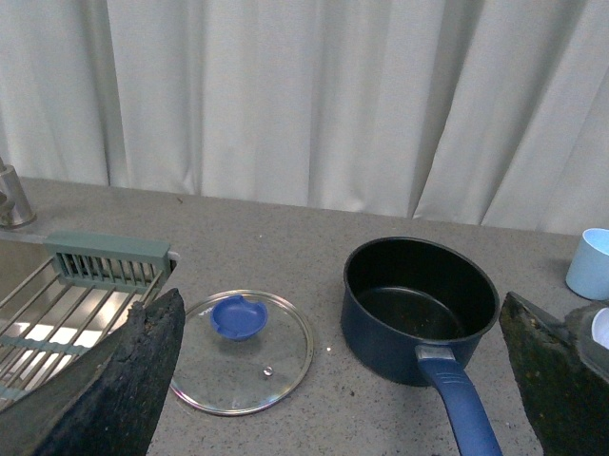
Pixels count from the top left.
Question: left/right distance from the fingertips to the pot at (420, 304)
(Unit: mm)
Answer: It's 146mm right.

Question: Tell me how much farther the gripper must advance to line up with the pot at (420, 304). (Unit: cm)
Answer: About 31.5cm.

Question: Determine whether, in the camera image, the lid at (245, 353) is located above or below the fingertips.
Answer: In the camera image, the lid at (245, 353) is below the fingertips.

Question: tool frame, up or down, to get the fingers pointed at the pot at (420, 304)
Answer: It's down in the gripper's frame.

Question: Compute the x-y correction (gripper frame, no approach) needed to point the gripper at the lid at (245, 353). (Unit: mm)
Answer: It's 75mm left and 264mm down.

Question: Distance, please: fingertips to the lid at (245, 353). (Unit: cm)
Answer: That's about 35.5cm.

